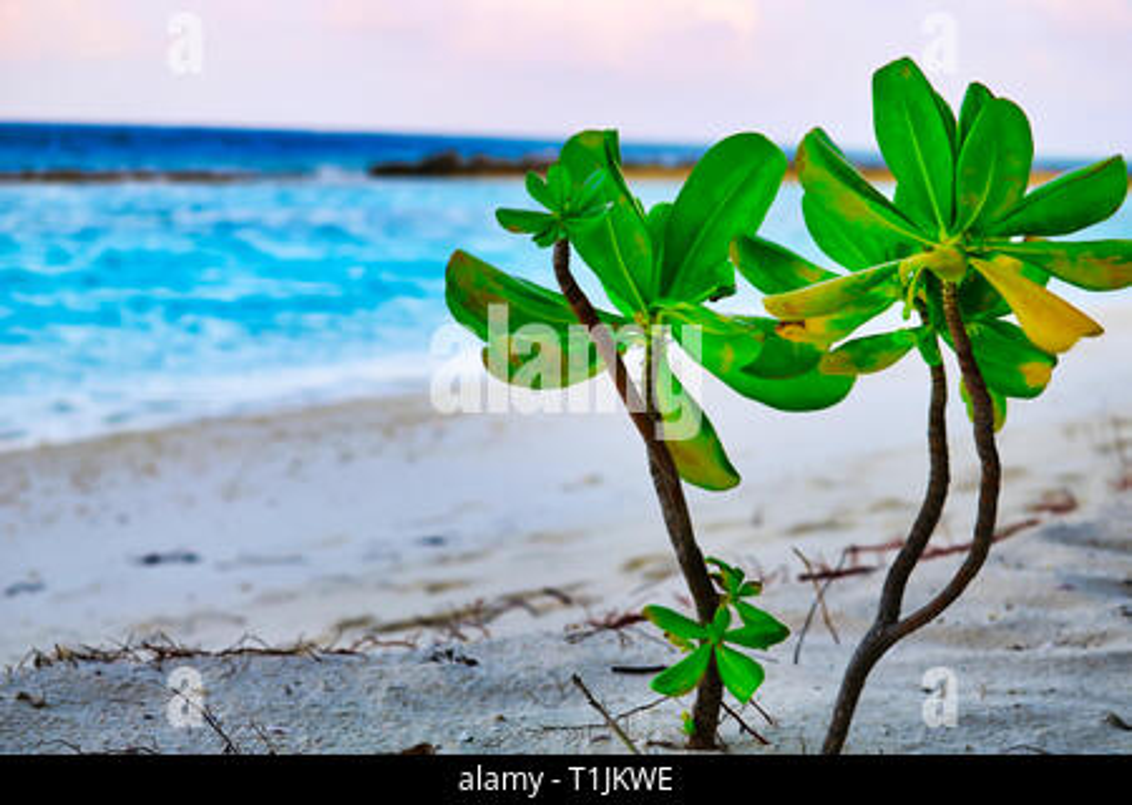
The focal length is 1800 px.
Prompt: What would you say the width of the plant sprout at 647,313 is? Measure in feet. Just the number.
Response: 0.8

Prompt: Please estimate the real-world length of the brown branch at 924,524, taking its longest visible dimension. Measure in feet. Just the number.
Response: 1.3

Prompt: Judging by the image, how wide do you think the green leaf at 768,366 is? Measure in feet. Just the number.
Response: 0.2

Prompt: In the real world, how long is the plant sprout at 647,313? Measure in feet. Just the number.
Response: 1.6

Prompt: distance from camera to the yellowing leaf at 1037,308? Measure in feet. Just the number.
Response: 4.2

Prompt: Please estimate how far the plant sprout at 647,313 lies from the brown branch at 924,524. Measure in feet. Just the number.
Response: 0.9

